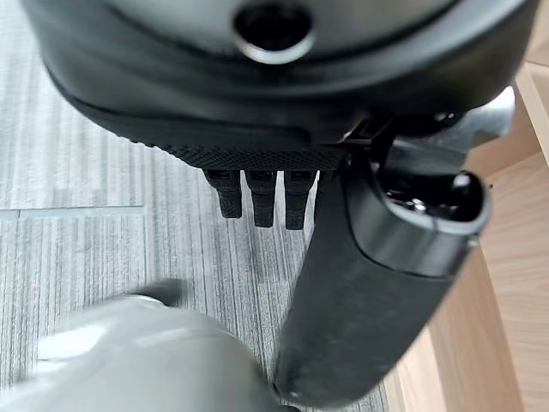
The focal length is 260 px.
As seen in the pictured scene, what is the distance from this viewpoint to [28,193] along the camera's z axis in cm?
51.5

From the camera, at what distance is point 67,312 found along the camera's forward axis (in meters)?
0.49

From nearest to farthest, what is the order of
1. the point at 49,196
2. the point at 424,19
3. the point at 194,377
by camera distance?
the point at 424,19, the point at 194,377, the point at 49,196

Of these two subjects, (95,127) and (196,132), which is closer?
(196,132)

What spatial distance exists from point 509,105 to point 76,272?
651 mm

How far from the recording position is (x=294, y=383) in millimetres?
85

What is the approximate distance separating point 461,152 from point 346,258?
1.31 inches

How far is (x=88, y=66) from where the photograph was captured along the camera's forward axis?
4.7 centimetres

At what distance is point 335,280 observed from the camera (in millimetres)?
64

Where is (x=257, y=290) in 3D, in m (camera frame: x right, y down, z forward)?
(-0.065, 0.166, 0.593)

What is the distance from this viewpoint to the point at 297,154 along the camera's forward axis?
0.08 meters

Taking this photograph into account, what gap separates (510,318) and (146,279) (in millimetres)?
830

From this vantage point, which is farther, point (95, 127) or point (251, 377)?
point (95, 127)

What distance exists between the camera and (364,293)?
0.06 meters

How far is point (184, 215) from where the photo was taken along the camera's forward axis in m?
0.59

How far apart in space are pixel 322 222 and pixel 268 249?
22.15 inches

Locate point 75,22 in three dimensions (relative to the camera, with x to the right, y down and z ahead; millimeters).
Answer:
(-33, -31, 41)

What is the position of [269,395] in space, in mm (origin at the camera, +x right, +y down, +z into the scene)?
(-7, 78, 116)

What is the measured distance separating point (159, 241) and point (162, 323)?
0.46 m

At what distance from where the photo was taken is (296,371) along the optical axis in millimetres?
83

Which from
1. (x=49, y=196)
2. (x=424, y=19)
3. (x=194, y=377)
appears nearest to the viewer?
(x=424, y=19)

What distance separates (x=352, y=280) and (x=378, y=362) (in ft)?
0.09

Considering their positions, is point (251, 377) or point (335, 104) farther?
point (251, 377)
